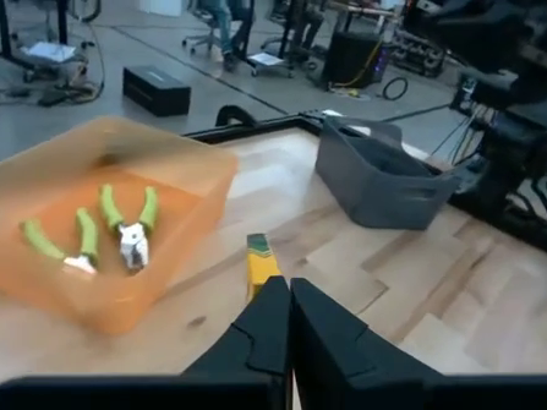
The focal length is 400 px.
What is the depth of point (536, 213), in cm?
63.5
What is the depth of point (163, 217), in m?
0.448
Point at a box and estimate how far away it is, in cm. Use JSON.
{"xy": [115, 152], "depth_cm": 50.6}
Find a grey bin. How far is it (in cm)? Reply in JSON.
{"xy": [392, 196], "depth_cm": 49.0}
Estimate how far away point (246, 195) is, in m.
0.531
